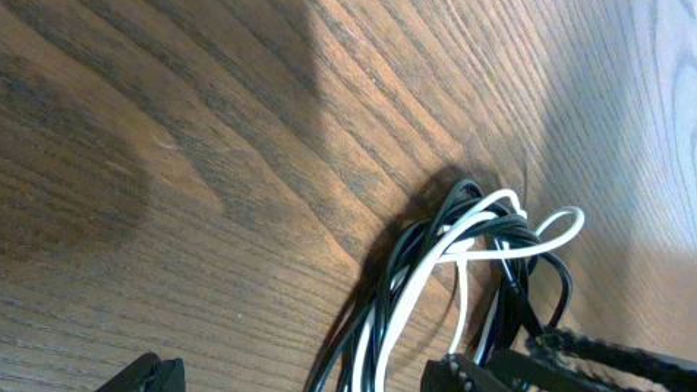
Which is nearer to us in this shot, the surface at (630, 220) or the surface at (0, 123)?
It looks like the surface at (0, 123) is nearer.
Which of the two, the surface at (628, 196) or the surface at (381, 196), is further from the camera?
The surface at (628, 196) is the more distant one.
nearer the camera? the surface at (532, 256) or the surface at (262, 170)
I'd say the surface at (262, 170).
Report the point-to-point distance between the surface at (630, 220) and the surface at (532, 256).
Just about 16.7 centimeters.
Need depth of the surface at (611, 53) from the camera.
Looks like 29.5 centimeters.
